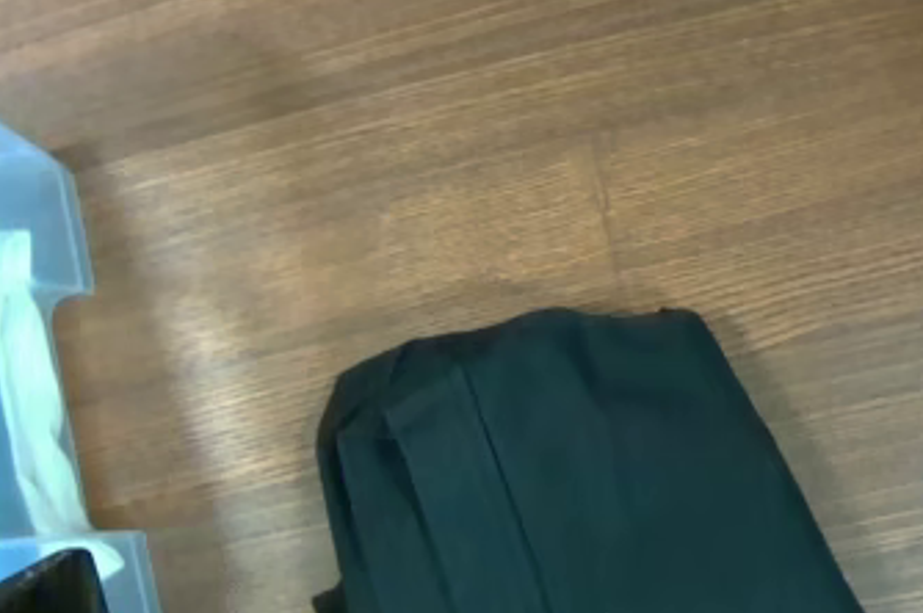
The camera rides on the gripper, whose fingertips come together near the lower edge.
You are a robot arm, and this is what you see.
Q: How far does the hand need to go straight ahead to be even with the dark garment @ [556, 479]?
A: 18.5 centimeters
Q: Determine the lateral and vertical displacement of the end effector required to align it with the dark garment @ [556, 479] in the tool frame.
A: 0.2 centimeters to the left / 12.7 centimeters down
